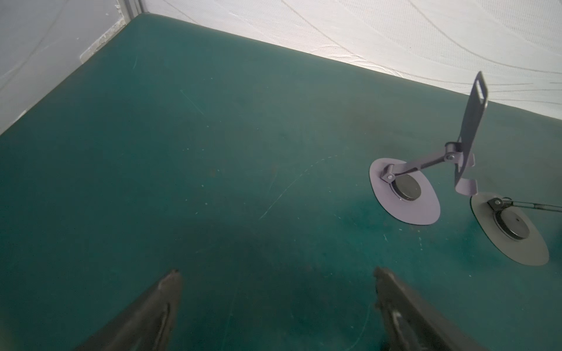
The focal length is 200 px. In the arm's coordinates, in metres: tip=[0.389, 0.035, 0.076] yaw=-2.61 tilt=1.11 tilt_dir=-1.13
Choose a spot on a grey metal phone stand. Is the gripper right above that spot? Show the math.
Grey metal phone stand: pixel (404, 193)
Where the gripper would land: (258, 299)
Offset right in the picture ≈ 0.159 m
Offset up in the picture ≈ 0.095 m
Picture right, in the arm's axes = (cos(yaw), sin(yaw)) = (cos(-2.61), sin(-2.61)) = (-0.862, -0.507)
Picture up, in the arm's axes = (-sin(yaw), cos(yaw)) = (0.507, -0.862)
Move = offset right × picture right + offset up × picture up = 0.159 × (-0.862, -0.507) + 0.095 × (0.507, -0.862) = (-0.089, -0.163) m
Goal = tip + move = (0.389, 0.035) + (-0.089, -0.163) = (0.300, -0.128) m
Distance to move = √((-0.089)² + (-0.163)²) = 0.186 m
Lined up (within 0.02 m)? 0.186 ≥ 0.02, so no
